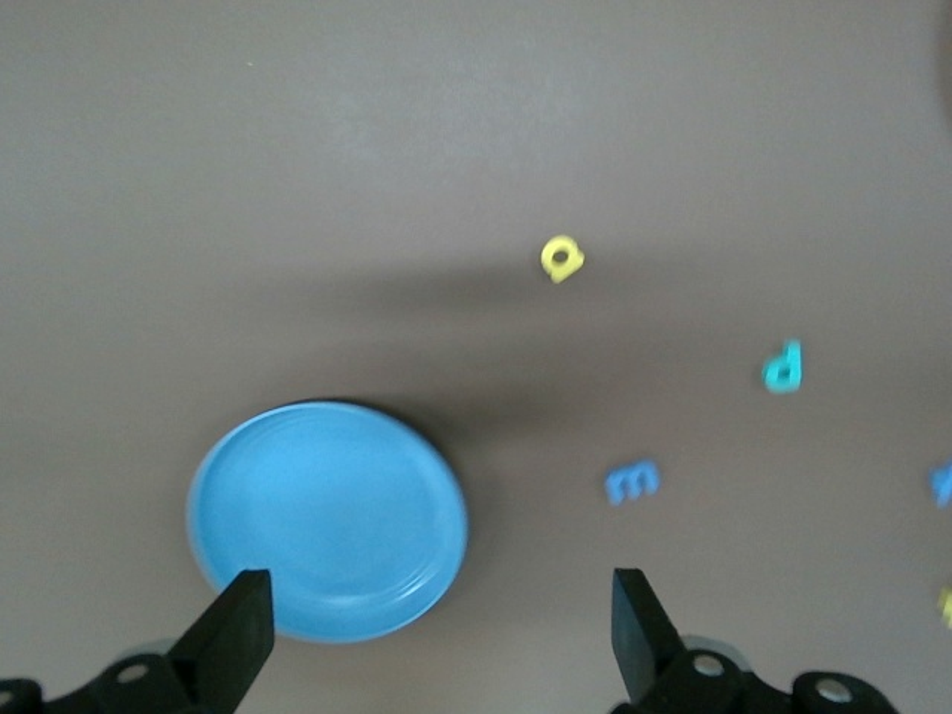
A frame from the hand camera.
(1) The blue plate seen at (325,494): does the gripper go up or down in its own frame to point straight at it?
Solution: down
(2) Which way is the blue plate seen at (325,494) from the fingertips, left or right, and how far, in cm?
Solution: 10.7 to the left
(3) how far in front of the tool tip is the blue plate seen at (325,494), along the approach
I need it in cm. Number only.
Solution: 26.3
